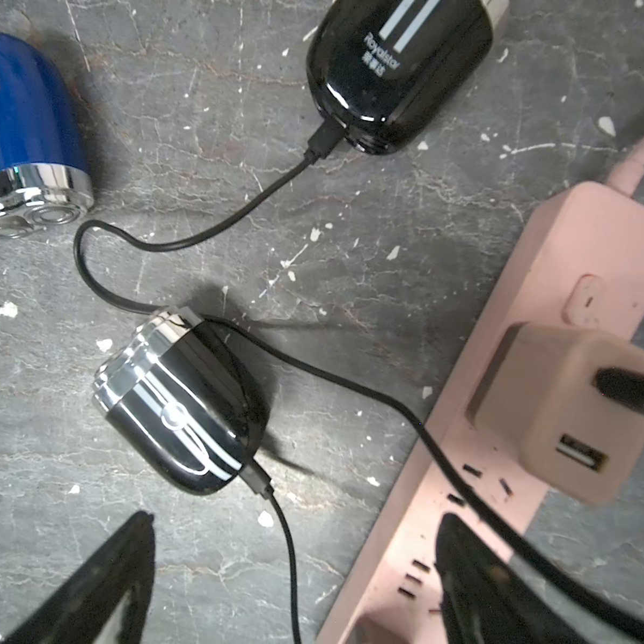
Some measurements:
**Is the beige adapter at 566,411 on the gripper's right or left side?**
right

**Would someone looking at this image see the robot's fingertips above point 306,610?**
yes

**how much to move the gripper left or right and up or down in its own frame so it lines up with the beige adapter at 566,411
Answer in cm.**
6.9 to the right; 2.7 up

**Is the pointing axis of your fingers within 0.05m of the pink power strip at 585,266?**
no

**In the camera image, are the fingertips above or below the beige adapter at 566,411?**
below

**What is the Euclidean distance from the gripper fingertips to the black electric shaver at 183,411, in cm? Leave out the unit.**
6.9

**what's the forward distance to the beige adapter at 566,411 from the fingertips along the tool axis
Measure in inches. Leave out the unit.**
0.5

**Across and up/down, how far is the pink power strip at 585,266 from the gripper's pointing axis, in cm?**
10.6 to the right; 4.5 up

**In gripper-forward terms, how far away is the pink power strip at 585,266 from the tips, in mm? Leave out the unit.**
68

